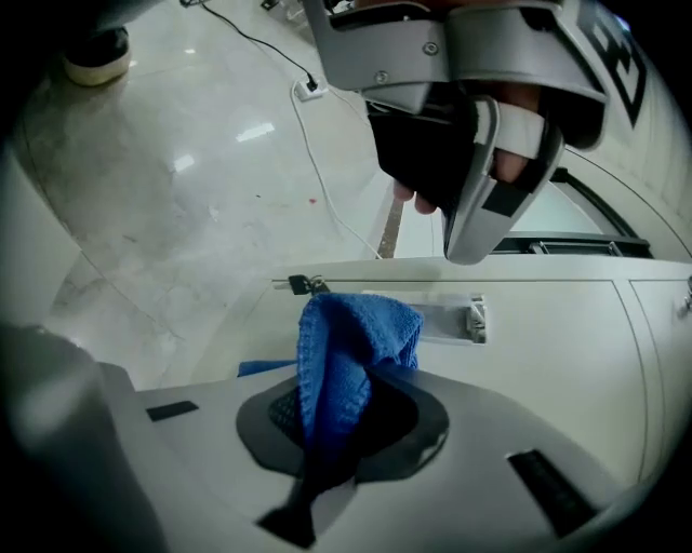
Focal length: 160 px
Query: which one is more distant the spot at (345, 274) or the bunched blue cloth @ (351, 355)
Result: the spot at (345, 274)
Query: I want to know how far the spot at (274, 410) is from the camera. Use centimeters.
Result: 5.3 centimeters
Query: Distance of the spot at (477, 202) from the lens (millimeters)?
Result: 62 millimeters
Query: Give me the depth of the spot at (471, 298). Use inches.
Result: 4.2 inches
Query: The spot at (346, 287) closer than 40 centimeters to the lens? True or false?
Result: true
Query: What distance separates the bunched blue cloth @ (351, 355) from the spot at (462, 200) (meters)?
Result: 0.101 meters
